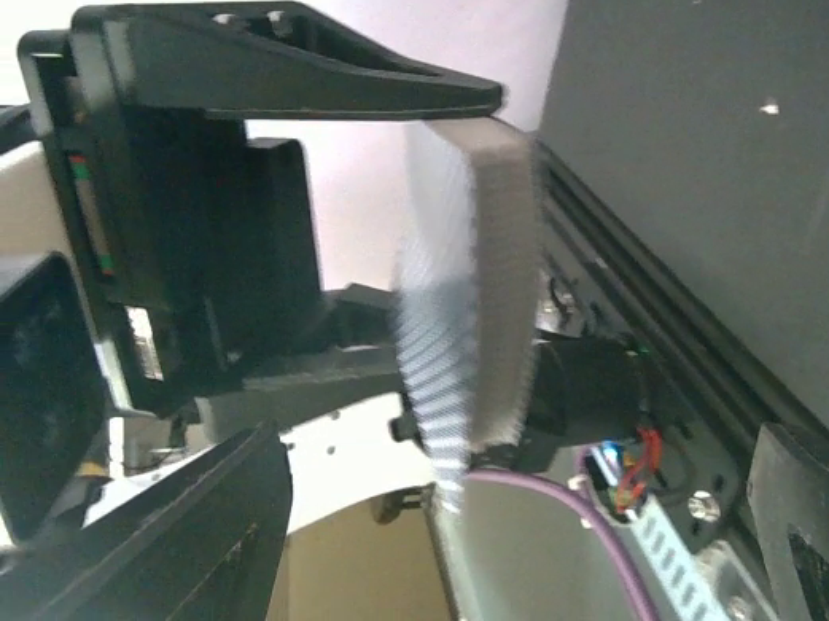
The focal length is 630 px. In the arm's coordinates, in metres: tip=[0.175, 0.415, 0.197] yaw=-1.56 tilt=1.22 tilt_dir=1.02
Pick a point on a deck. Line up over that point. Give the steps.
Deck: pixel (495, 271)
Where the gripper would land: right of the picture
Offset right in the picture ≈ -0.012 m
Offset up in the picture ≈ 0.028 m
Picture right, in the arm's axes = (cos(yaw), sin(yaw)) = (cos(-1.56), sin(-1.56)) = (0.011, -1.000)
Picture up, in the arm's axes = (-sin(yaw), cos(yaw)) = (1.000, 0.011)
Move = offset right × picture right + offset up × picture up = -0.012 × (0.011, -1.000) + 0.028 × (1.000, 0.011) = (0.028, 0.012) m
Target = tip + move = (0.175, 0.415) + (0.028, 0.012) = (0.203, 0.427) m
Distance to move = √(0.028² + 0.012²) = 0.030 m
Already lined up (within 0.02 m)? 0.030 ≥ 0.02, so no
